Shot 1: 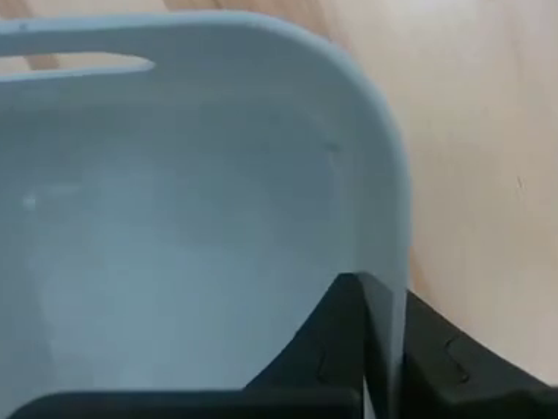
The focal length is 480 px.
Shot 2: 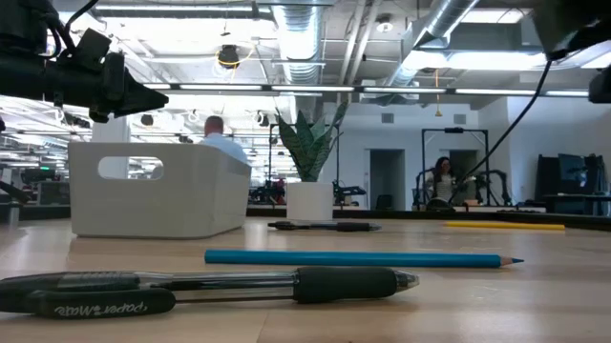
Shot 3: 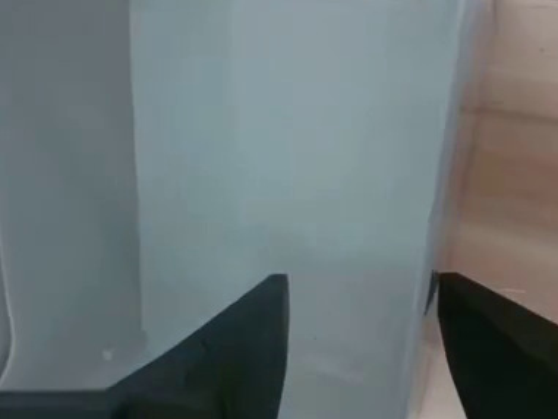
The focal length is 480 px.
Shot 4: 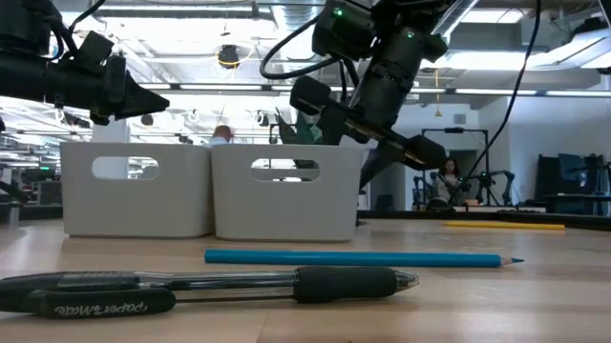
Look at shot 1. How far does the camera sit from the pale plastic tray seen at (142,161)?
Approximately 145 millimeters.
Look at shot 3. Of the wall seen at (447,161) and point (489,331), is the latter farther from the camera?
Nope.
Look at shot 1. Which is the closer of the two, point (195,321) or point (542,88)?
The closer one is point (542,88).
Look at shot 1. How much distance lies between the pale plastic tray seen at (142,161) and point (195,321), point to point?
Close to 53 millimeters.
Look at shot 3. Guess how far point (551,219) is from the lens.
The depth is 128 millimeters.
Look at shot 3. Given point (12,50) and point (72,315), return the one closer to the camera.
Looks like point (12,50).
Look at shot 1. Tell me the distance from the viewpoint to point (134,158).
The camera is 145 millimeters from point (134,158).
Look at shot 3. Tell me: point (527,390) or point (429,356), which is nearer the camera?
Point (527,390) is nearer the lens.
